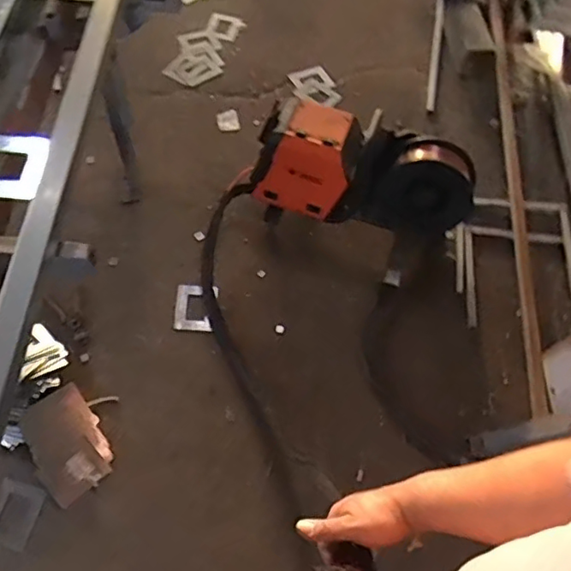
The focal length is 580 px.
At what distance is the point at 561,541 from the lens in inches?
12.24

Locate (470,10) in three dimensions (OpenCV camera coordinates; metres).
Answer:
(0.679, -1.010, 2.196)

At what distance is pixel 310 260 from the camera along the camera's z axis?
5.686 feet

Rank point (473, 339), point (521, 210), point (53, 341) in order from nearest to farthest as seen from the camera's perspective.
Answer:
1. point (53, 341)
2. point (473, 339)
3. point (521, 210)

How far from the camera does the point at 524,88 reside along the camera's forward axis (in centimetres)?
222.2

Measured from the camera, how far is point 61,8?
3.504 feet

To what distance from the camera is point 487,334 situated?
171.6 cm

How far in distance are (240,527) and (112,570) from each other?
319 millimetres

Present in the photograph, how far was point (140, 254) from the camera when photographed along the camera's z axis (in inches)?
68.02

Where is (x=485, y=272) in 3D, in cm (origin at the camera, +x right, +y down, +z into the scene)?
(60.8, -3.8, 179.4)

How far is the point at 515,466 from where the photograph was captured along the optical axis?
54.2 cm

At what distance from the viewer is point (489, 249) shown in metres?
1.825

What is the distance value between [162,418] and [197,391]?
118 millimetres

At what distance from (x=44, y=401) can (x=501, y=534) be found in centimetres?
121.0

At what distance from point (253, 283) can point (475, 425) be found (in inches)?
28.33

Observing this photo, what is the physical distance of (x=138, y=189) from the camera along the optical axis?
184.1cm

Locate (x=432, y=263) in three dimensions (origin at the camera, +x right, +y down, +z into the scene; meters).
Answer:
(0.438, -0.066, 1.753)

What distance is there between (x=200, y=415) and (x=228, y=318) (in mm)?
298

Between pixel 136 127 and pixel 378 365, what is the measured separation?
105.9 centimetres

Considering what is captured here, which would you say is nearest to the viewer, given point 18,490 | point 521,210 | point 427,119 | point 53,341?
point 18,490

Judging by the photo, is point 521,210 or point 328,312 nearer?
point 328,312

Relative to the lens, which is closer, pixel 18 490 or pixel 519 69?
pixel 18 490
